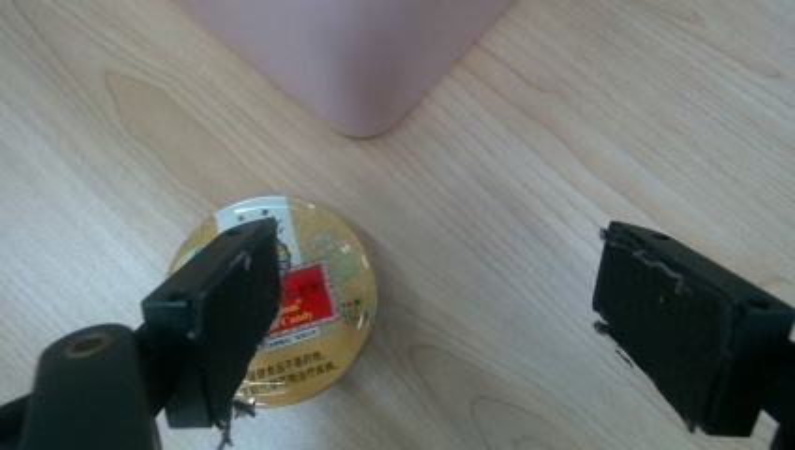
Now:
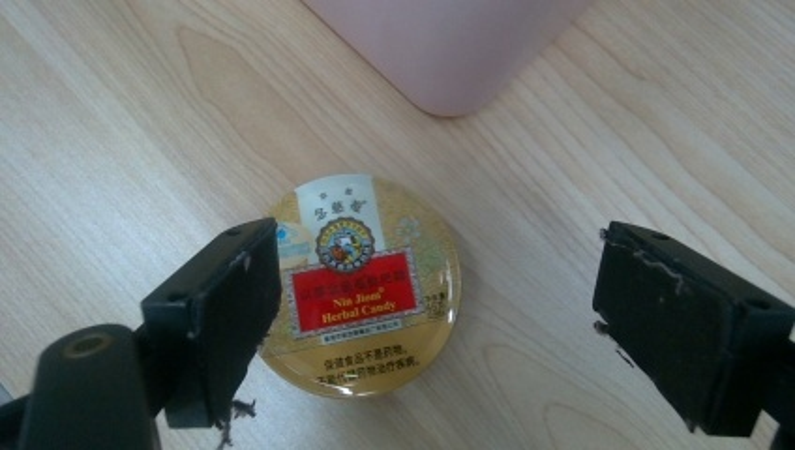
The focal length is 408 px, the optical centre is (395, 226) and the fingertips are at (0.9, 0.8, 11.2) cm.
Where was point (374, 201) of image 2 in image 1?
[289, 219]
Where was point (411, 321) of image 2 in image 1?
[328, 328]
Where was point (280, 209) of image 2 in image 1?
[199, 233]
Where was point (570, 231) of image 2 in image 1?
[486, 233]
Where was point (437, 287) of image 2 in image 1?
[352, 295]
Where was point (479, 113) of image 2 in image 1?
[393, 131]
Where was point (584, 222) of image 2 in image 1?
[497, 224]
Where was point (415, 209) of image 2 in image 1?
[328, 223]
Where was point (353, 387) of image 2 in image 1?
[276, 395]
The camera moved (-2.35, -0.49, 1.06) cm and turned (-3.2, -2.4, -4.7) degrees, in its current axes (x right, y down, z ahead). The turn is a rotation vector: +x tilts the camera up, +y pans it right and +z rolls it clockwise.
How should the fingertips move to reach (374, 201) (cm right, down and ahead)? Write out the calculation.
Same point in image 1: (289, 219)
Lens distortion: small
Without the rotation = (289, 219) rotated by (3.2, 2.4, 4.7) degrees = (309, 188)
Parallax in x = 309 - 374 = -65 px
Pixels from centre = 309 - 395 = -86 px
Depth = (focal length * move right - pixels from centre * move ahead) / parallax = (408 * (-2.35) - (-86) * 1.06) / (-65) = (-958.8 - (-91.16)) / (-65) = -867.64 / (-65) = 13.3 cm
Right of the camera = (x - centre x) * depth / focal length = (374 - 395) * 13.3 / 408 = -0.7 cm
Down from the camera = (y - centre y) * depth / focal length = (201 - 226) * 13.3 / 408 = -0.8 cm
Offset = (right, down, depth) - fingertips = (-0.7, -0.8, 13.3) - (0.9, 0.8, 11.2) = (-1.6, -1.6, 2.1) cm
Between the fingers? no
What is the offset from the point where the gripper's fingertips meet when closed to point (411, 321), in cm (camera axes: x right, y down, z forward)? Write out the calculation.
Same point in image 1: (328, 328)
Lens distortion: small
Without the rotation = (328, 328) rotated by (3.2, 2.4, 4.7) degrees = (339, 299)
Parallax in x = 339 - 411 = -72 px
Pixels from centre = 339 - 395 = -56 px
Depth = (focal length * move right - pixels from centre * move ahead) / parallax = (408 * (-2.35) - (-56) * 1.06) / (-72) = (-958.8 - (-59.36)) / (-72) = -899.44 / (-72) = 12.5 cm
Right of the camera = (x - centre x) * depth / focal length = (411 - 395) * 12.5 / 408 = 0.5 cm
Down from the camera = (y - centre y) * depth / focal length = (321 - 226) * 12.5 / 408 = 2.9 cm
Offset = (right, down, depth) - fingertips = (0.5, 2.9, 12.5) - (0.9, 0.8, 11.2) = (-0.4, 2.1, 1.3) cm
Between the fingers? no
